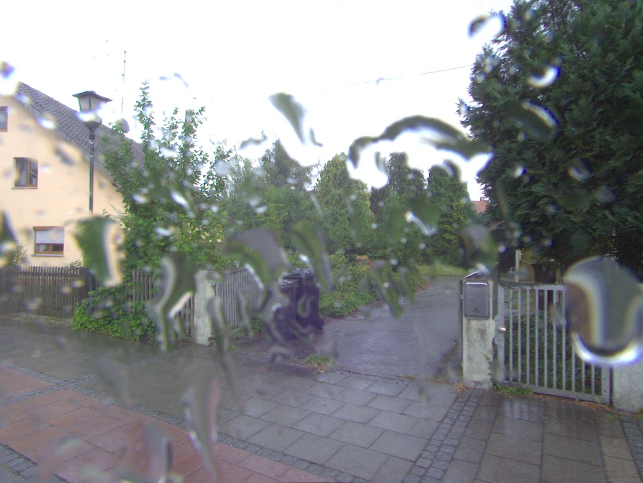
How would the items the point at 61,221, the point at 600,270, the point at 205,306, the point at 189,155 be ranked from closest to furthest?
the point at 600,270 → the point at 205,306 → the point at 189,155 → the point at 61,221

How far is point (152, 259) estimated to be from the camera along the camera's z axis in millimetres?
6571

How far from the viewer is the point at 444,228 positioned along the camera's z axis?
1509 inches

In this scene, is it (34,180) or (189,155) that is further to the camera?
(34,180)

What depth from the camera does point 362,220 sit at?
69.3 feet

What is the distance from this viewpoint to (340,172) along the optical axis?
105 feet

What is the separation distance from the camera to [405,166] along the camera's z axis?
131ft

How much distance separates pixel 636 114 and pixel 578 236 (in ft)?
3.81

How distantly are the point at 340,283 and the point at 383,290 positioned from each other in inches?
51.1

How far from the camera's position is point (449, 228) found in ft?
125

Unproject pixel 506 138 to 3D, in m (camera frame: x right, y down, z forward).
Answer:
(2.12, -1.13, 4.55)

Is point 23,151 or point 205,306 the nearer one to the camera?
point 205,306

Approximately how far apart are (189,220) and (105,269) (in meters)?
1.62

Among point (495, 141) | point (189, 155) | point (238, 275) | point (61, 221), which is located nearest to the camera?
point (495, 141)

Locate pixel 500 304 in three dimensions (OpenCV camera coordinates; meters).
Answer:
(1.80, 0.61, 3.97)

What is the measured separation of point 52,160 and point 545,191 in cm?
1760

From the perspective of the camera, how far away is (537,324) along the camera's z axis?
601 centimetres

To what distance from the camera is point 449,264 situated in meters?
31.3

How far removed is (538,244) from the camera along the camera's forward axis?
4.85 meters

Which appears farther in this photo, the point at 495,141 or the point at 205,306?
the point at 205,306

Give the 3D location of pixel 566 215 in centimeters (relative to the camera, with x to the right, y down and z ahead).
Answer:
(242, -24, 392)

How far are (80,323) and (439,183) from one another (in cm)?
3695

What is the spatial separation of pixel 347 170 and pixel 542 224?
89.5 ft
